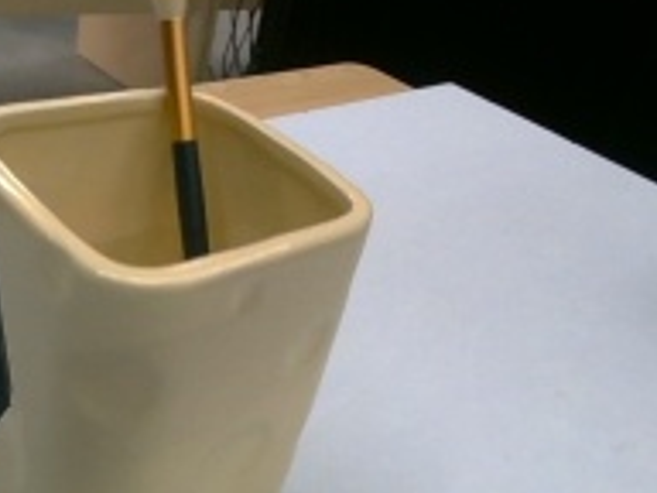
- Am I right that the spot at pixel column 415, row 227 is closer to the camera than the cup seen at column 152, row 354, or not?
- No.
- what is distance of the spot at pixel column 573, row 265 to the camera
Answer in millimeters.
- The spot at pixel column 573, row 265 sits about 437 mm away.
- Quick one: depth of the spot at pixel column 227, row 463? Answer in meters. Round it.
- It's 0.19 m away.
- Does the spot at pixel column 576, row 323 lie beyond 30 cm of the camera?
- Yes.
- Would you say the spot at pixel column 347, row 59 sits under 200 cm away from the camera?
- Yes.
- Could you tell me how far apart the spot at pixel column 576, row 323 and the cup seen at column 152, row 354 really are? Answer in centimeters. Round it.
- Just about 28 cm.
